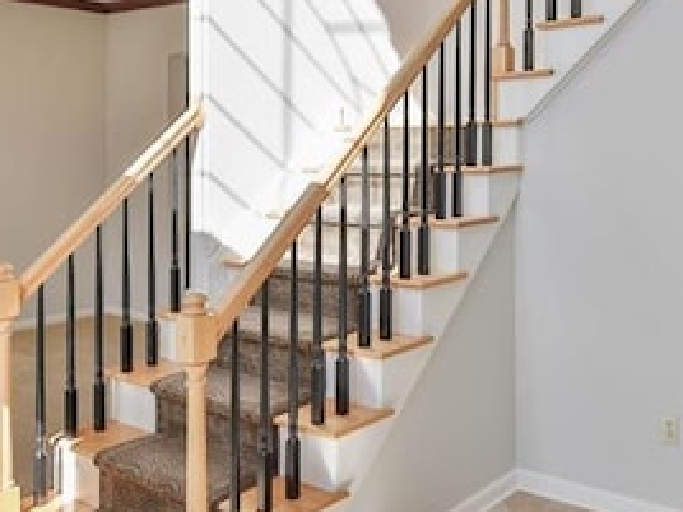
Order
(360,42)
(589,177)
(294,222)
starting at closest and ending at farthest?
1. (294,222)
2. (589,177)
3. (360,42)

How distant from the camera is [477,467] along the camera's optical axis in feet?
10.7

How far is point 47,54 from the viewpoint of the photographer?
6.64 m

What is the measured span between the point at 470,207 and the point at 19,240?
4.65 m

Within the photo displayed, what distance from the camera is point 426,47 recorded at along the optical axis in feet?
9.16

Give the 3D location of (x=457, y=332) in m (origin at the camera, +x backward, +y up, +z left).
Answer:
(-3.07, -0.28, -0.44)

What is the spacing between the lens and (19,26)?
6.43 m

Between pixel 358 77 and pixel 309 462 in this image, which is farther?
pixel 358 77

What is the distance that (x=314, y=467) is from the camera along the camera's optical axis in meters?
2.68

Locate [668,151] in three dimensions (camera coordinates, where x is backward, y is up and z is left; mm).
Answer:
(-2862, 381, -1209)

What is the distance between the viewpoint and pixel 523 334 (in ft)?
11.0

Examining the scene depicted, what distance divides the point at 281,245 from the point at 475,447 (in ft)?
4.34

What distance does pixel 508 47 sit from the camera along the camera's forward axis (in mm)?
3271

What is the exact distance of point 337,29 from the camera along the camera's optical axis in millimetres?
3951

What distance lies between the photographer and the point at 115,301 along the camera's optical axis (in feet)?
23.4

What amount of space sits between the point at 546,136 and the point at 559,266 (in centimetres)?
52

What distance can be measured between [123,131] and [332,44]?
352 centimetres

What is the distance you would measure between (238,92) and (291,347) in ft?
4.61

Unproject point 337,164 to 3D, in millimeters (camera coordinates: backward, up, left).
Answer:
(-2616, 298, 5)

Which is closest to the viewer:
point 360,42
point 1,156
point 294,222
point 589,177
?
point 294,222

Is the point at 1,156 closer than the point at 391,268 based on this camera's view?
No

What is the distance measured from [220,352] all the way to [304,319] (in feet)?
1.09

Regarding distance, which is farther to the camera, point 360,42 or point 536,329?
point 360,42
